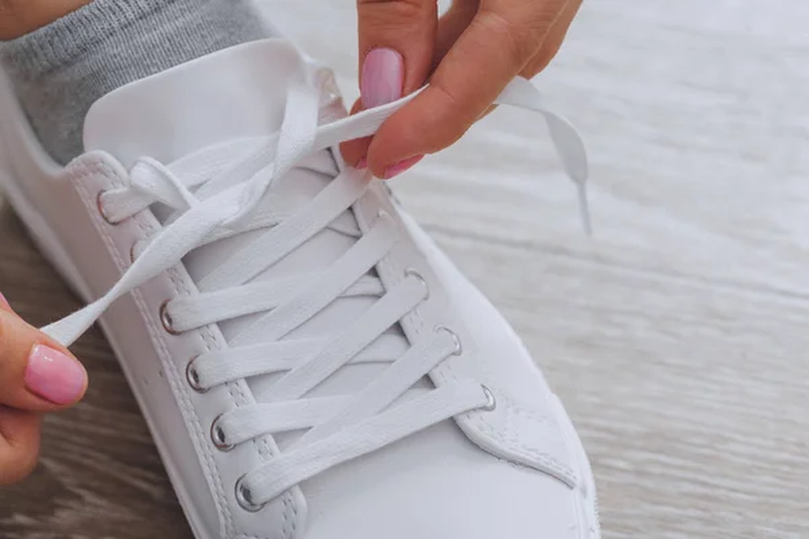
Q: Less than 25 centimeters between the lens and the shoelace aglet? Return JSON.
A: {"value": false}
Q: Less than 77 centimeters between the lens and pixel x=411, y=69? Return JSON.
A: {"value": true}
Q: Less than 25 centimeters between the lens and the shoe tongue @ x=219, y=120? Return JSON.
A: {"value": false}
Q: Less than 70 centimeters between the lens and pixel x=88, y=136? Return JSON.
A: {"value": true}
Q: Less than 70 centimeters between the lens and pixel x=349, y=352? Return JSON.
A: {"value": true}
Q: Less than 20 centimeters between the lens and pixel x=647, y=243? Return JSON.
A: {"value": false}
